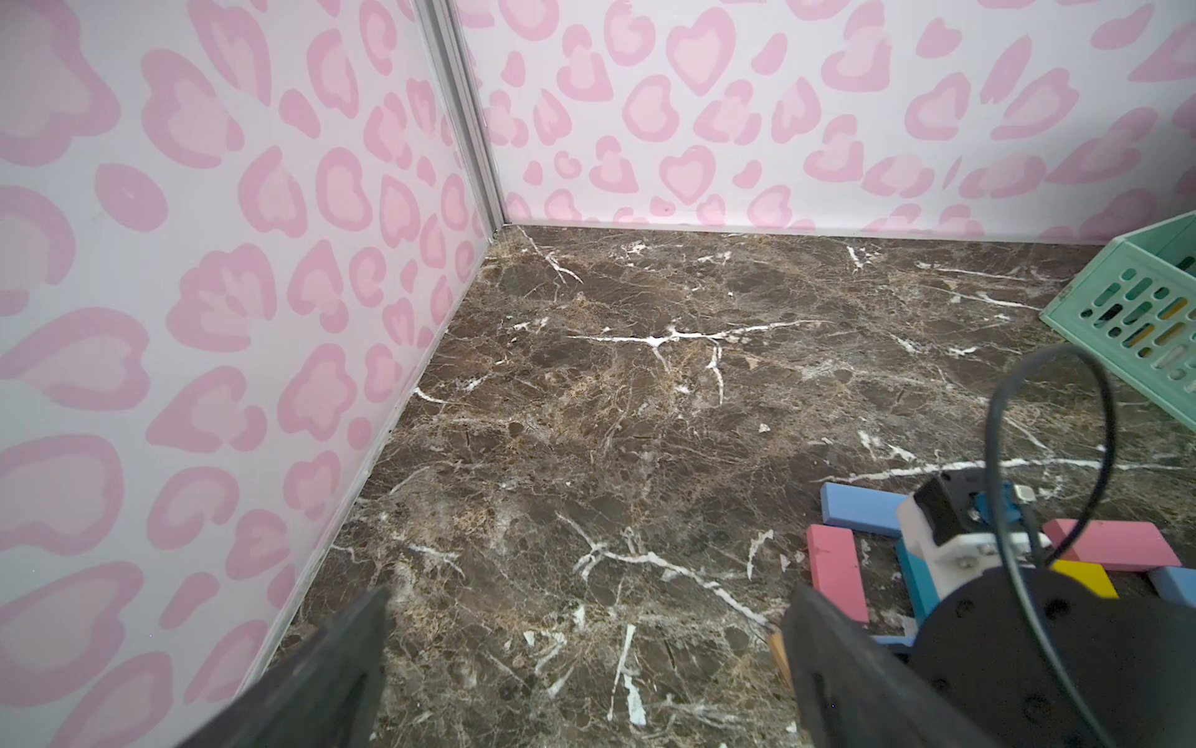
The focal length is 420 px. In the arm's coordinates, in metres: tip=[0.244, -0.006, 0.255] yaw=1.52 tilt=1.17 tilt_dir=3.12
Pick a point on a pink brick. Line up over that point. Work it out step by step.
Pink brick: pixel (832, 541)
Where the gripper would land: (607, 703)
Error right in the picture ≈ 0.173 m
Error up in the picture ≈ 0.089 m
Picture right, in the arm's axes = (cos(yaw), sin(yaw)) = (cos(1.52), sin(1.52)) = (0.051, 0.999)
Picture up, in the arm's axes = (-sin(yaw), cos(yaw)) = (-0.999, 0.051)
Move = error right · picture right + error up · picture up = 0.173 · (0.051, 0.999) + 0.089 · (-0.999, 0.051) = (-0.080, 0.177) m
New position = tip + move = (0.244, -0.006) + (-0.080, 0.177) = (0.164, 0.171) m
Distance to move = √((-0.080)² + 0.177²) = 0.194 m
Already lined up (within 0.02 m)? 0.194 ≥ 0.02, so no
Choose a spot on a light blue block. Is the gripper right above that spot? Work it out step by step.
Light blue block: pixel (857, 507)
Where the gripper would land: (607, 703)
Error right in the picture ≈ 0.199 m
Error up in the picture ≈ 0.111 m
Picture right, in the arm's axes = (cos(yaw), sin(yaw)) = (cos(1.52), sin(1.52)) = (0.051, 0.999)
Picture up, in the arm's axes = (-sin(yaw), cos(yaw)) = (-0.999, 0.051)
Move = error right · picture right + error up · picture up = 0.199 · (0.051, 0.999) + 0.111 · (-0.999, 0.051) = (-0.101, 0.204) m
New position = tip + move = (0.244, -0.006) + (-0.101, 0.204) = (0.143, 0.198) m
Distance to move = √((-0.101)² + 0.204²) = 0.228 m
Lined up (within 0.02 m)? 0.228 ≥ 0.02, so no
